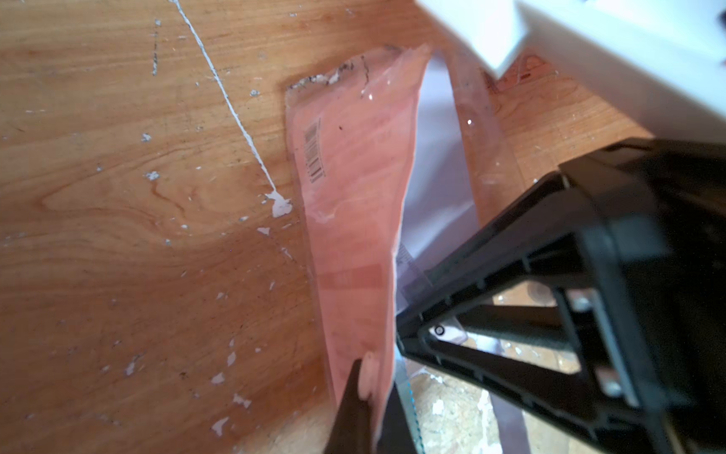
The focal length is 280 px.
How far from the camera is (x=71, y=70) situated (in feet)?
0.433

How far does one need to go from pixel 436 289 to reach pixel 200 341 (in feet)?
0.336

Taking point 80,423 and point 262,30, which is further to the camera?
point 262,30

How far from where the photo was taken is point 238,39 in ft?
0.509

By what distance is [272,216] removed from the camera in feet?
0.466

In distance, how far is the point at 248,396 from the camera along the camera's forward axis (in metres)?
0.126

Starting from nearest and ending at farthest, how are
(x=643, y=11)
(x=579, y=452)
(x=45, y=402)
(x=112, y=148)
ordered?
(x=643, y=11) → (x=45, y=402) → (x=112, y=148) → (x=579, y=452)

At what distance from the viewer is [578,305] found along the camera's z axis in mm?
68

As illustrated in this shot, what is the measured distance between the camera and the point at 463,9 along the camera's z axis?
0.264ft

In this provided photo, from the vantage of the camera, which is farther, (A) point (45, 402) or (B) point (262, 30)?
(B) point (262, 30)

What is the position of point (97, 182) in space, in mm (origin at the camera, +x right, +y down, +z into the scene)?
(-117, -18, 127)

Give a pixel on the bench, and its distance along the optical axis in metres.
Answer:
(92, 187), 0.126 metres

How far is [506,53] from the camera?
8.0 centimetres

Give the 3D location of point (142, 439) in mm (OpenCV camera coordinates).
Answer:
(-85, 77, 115)

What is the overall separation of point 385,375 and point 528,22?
0.102 meters

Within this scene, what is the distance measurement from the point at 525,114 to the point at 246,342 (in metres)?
0.221

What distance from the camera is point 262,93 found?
6.00 inches
